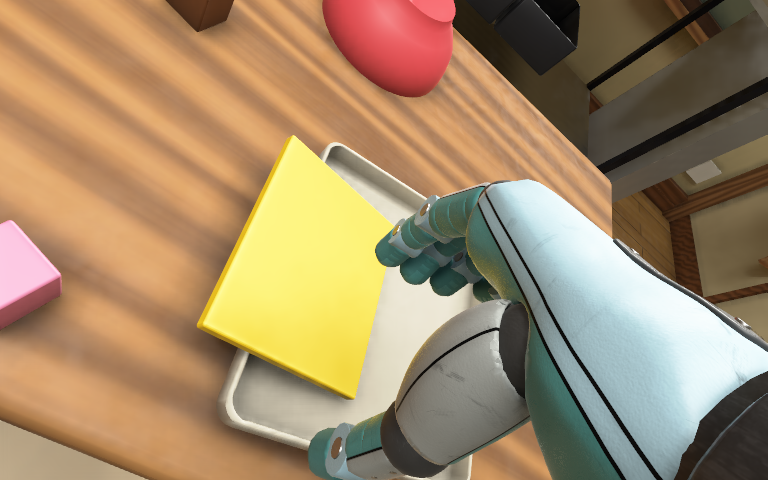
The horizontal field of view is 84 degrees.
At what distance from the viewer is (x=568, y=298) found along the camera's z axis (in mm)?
85

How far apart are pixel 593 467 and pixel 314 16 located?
0.50 metres

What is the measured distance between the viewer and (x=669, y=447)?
0.201 feet

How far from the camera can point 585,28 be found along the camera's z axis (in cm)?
215.3

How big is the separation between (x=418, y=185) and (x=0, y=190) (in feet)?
1.11

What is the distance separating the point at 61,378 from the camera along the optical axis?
235 mm

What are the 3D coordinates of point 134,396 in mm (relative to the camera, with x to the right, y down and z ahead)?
(-147, 92, 251)

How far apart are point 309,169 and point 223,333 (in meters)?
0.14

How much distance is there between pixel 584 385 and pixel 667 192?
3138 millimetres

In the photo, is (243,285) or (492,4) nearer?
(243,285)

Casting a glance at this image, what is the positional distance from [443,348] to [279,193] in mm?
227

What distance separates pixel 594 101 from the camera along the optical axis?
7.777 ft

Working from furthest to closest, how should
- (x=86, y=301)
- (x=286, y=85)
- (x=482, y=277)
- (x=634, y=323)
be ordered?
(x=286, y=85) > (x=86, y=301) > (x=482, y=277) > (x=634, y=323)

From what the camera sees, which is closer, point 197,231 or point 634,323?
point 634,323

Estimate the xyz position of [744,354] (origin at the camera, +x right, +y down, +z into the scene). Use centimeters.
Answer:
(5.8, 1.8, 6.8)

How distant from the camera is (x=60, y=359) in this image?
23.8 centimetres

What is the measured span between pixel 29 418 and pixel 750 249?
2.97 m

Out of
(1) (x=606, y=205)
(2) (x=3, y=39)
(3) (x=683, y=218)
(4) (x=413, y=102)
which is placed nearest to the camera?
(2) (x=3, y=39)

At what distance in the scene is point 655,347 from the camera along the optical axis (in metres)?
0.07

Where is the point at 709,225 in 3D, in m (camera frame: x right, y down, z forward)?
(1.947, -0.087, 2.548)

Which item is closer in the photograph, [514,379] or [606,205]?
[514,379]

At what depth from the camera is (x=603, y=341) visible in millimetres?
75

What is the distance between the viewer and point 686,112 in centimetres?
129.3
